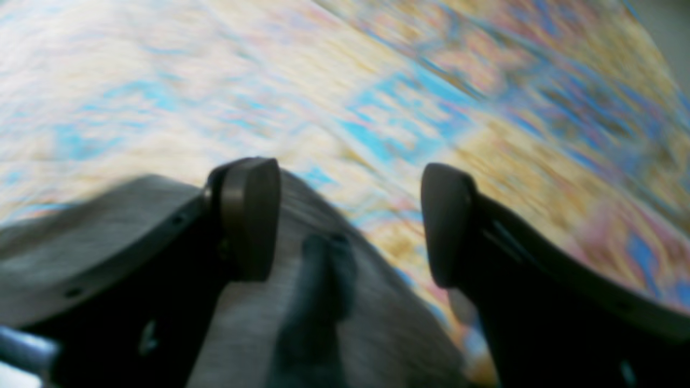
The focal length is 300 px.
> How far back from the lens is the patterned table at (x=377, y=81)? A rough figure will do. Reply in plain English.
Along the camera's viewing axis, the patterned table at (x=377, y=81) is 24 centimetres out.
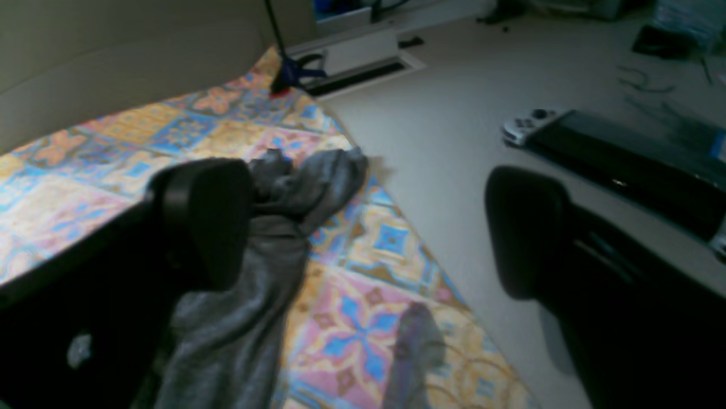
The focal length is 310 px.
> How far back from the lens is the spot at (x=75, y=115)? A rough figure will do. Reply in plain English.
Along the camera's viewing axis, the spot at (x=75, y=115) is 47 centimetres out.
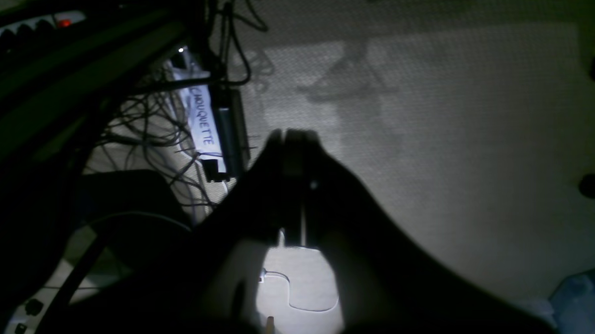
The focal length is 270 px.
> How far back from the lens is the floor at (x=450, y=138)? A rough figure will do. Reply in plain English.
Along the camera's viewing axis, the floor at (x=450, y=138) is 68 centimetres out.
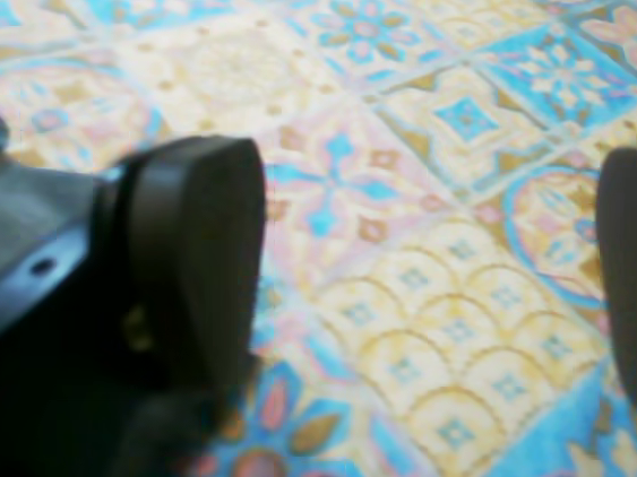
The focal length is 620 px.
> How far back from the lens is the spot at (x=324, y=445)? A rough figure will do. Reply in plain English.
Along the camera's viewing axis, the spot at (x=324, y=445) is 21 centimetres out.
